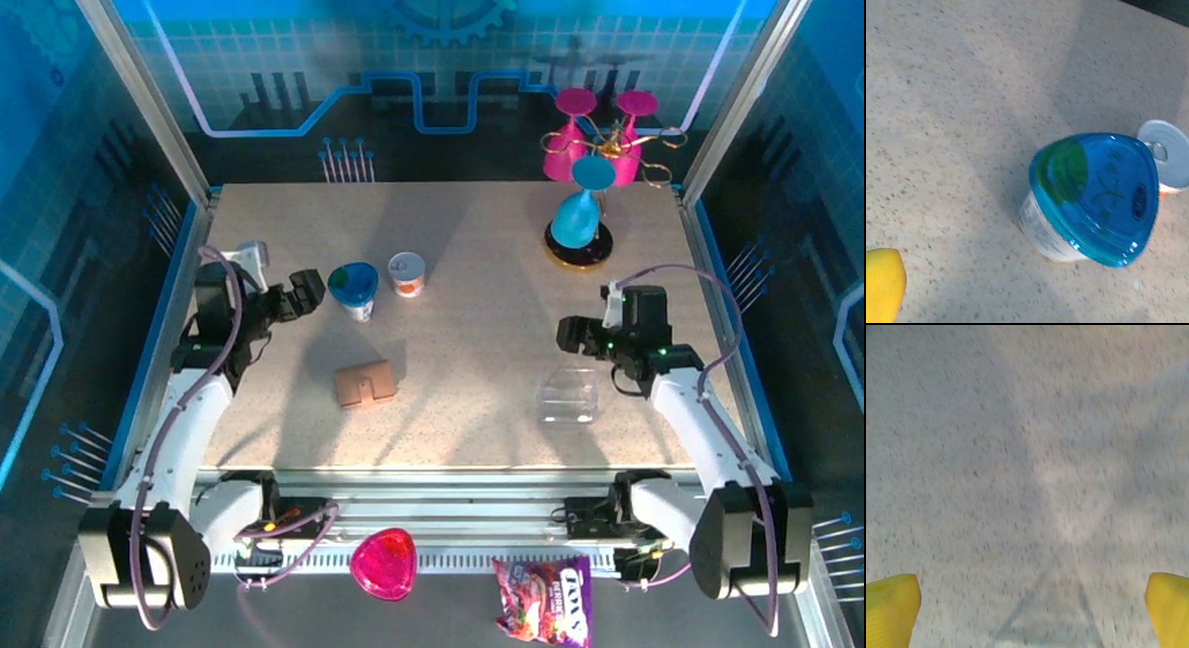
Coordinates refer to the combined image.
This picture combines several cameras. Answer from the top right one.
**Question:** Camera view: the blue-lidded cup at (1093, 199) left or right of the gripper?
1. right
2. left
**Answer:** 1. right

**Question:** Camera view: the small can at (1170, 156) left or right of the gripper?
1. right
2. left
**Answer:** 1. right

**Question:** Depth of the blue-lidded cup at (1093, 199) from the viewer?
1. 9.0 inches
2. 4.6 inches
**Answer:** 1. 9.0 inches

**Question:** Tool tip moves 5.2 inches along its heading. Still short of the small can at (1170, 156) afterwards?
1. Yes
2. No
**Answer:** 1. Yes

